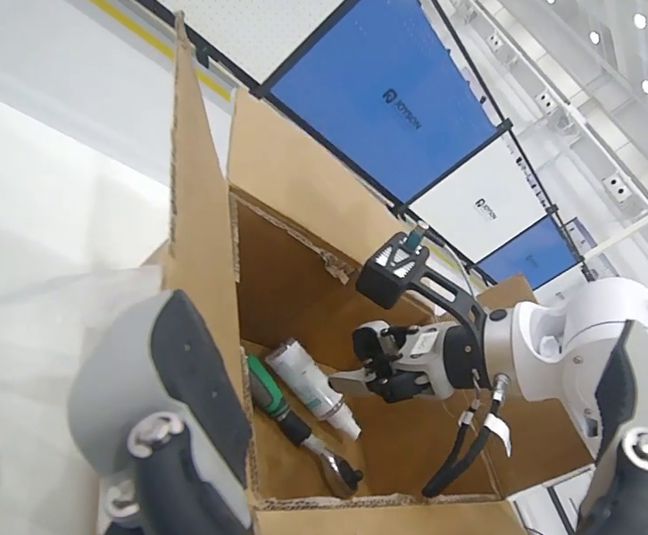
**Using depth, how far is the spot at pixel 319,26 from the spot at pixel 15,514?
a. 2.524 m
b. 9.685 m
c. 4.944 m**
a.

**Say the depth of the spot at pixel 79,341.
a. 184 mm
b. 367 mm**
b.

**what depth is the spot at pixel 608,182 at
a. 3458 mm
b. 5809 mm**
b.

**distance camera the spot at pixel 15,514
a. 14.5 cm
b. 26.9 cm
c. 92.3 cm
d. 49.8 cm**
b.

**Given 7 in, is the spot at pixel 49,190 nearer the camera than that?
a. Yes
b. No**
b.

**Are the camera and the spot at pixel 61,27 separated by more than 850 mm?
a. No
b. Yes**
b.

